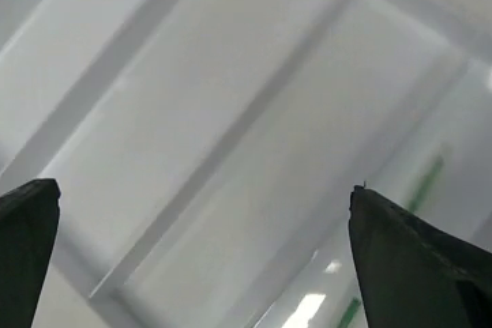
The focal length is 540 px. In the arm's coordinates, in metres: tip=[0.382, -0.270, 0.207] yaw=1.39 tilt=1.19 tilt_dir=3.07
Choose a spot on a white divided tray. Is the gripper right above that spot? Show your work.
White divided tray: at (211, 67)
Going straight down, the gripper lands at: (297, 252)
Error right in the picture ≈ -0.053 m
Error up in the picture ≈ 0.122 m
Picture right, in the arm's axes = (cos(yaw), sin(yaw)) = (cos(1.39), sin(1.39)) = (0.180, 0.984)
Picture up, in the arm's axes = (-sin(yaw), cos(yaw)) = (-0.984, 0.180)
Move = error right × picture right + error up × picture up = -0.053 × (0.180, 0.984) + 0.122 × (-0.984, 0.180) = (-0.130, -0.030) m
Goal = tip + move = (0.382, -0.270) + (-0.130, -0.030) = (0.252, -0.300) m
Length of the move = √((-0.130)² + (-0.030)²) = 0.133 m
Lined up (within 0.02 m)? 0.133 ≥ 0.02, so no
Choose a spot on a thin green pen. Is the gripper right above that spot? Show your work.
Thin green pen: at (427, 183)
Going straight down, the gripper lands at: (297, 252)
Error right in the picture ≈ 0.077 m
Error up in the picture ≈ 0.037 m
Picture right, in the arm's axes = (cos(yaw), sin(yaw)) = (cos(1.39), sin(1.39)) = (0.180, 0.984)
Picture up, in the arm's axes = (-sin(yaw), cos(yaw)) = (-0.984, 0.180)
Move = error right × picture right + error up × picture up = 0.077 × (0.180, 0.984) + 0.037 × (-0.984, 0.180) = (-0.023, 0.082) m
Goal = tip + move = (0.382, -0.270) + (-0.023, 0.082) = (0.359, -0.188) m
Length of the move = √((-0.023)² + 0.082²) = 0.085 m
Lined up (within 0.02 m)? 0.085 ≥ 0.02, so no
